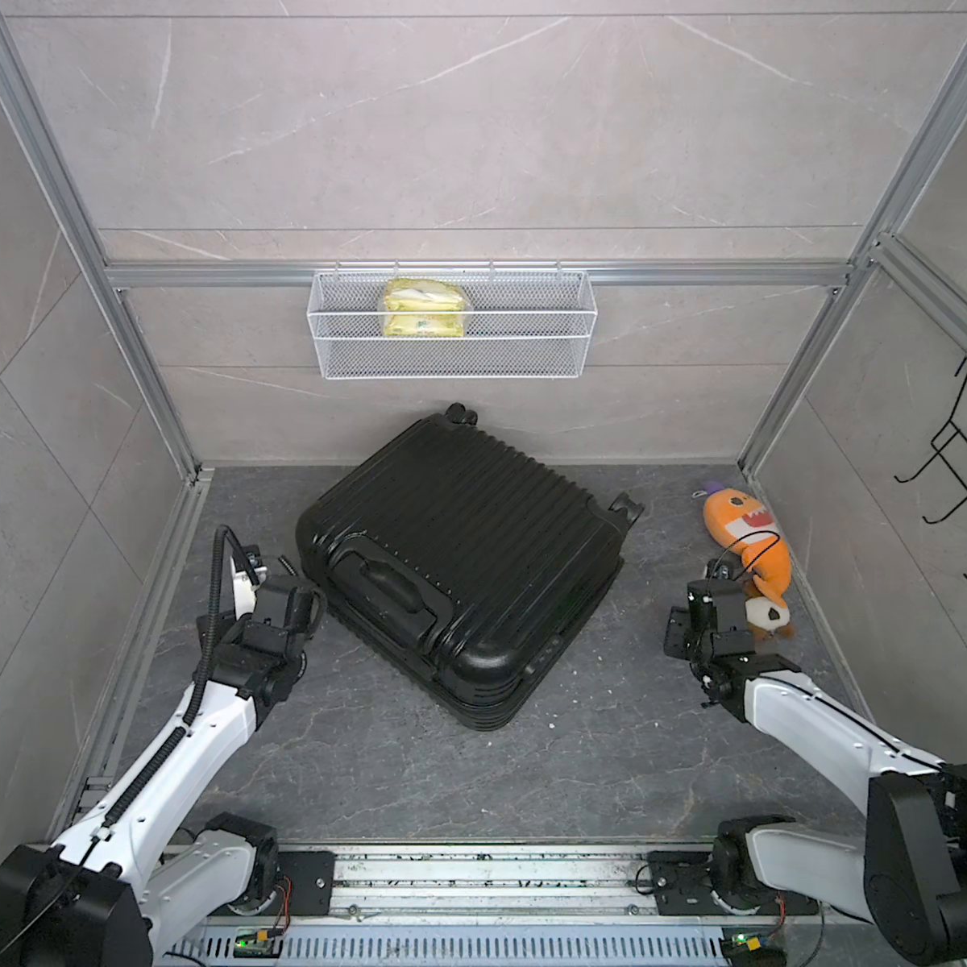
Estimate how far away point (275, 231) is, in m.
0.899
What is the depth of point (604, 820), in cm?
80.6
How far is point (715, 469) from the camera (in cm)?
122.8
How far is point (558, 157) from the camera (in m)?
0.820
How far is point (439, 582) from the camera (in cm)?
78.9
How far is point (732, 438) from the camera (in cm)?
123.2
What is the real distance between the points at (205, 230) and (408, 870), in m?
0.962
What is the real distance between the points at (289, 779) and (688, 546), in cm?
79.7
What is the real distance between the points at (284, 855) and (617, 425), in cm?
94.7
